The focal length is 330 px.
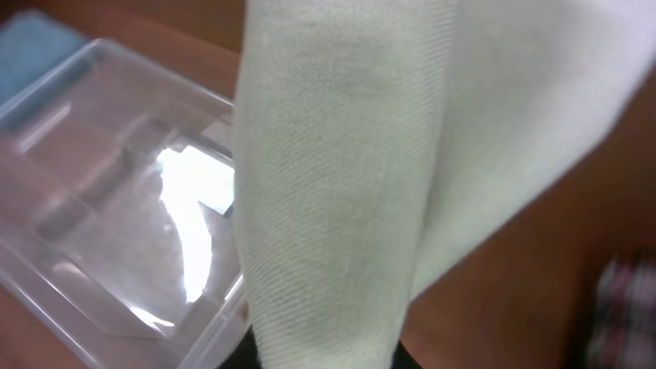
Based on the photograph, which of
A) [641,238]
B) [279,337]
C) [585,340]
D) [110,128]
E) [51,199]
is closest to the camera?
[279,337]

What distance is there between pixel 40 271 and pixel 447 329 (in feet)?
1.718

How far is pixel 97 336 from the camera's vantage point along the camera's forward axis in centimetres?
39.5

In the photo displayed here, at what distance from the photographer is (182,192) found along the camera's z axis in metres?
0.475

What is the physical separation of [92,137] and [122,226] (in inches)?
7.21

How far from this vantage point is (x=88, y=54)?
61.5cm

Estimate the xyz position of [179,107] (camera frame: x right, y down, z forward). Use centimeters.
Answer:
(-24.1, -12.7, 55.1)

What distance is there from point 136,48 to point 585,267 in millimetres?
807

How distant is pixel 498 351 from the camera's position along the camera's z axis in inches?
14.47

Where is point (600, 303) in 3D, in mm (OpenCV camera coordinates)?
(302, 133, 362)

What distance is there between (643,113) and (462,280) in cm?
31.0

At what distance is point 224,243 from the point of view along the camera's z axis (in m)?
0.437

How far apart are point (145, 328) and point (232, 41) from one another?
0.486 meters

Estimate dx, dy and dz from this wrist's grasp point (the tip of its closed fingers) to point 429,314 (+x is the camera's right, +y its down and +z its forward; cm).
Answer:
(12.4, 11.9, 29.4)

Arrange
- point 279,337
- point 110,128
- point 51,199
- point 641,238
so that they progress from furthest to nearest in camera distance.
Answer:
point 110,128, point 51,199, point 641,238, point 279,337

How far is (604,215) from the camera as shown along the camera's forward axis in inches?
17.02

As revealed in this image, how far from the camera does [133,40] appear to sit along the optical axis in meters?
0.648

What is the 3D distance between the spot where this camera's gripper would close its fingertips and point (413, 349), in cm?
33.3

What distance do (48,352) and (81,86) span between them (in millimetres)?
441

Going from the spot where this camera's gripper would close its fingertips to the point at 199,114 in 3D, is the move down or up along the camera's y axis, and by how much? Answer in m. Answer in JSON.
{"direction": "up", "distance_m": 0.147}

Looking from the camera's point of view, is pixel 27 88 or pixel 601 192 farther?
pixel 27 88

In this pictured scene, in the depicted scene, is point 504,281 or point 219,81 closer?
point 504,281

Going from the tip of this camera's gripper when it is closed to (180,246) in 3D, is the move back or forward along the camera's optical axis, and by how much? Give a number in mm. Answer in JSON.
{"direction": "forward", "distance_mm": 344}

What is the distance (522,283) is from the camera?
40.0cm

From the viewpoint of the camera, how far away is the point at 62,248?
449 mm

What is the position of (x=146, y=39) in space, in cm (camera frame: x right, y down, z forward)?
(-35.0, -28.1, 64.5)

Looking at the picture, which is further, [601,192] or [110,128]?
[110,128]
